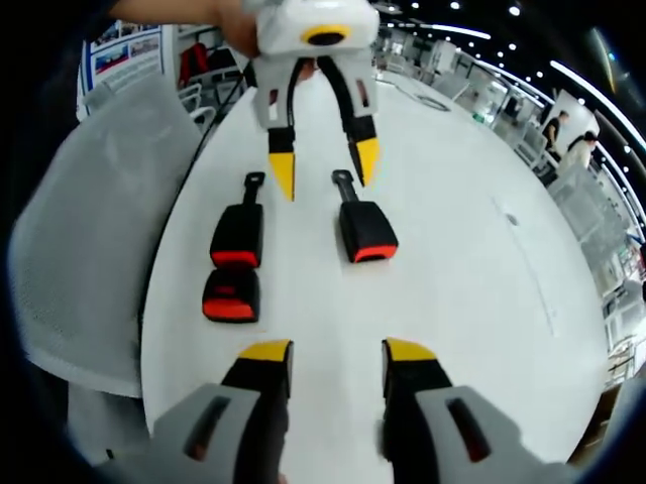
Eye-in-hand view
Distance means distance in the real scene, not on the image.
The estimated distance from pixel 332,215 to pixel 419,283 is thirteen centimetres.
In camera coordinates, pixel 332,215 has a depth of twenty-six centimetres.
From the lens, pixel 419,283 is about twenty-two centimetres away.
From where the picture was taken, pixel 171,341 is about fifteen centimetres away.
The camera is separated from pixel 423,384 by six centimetres.
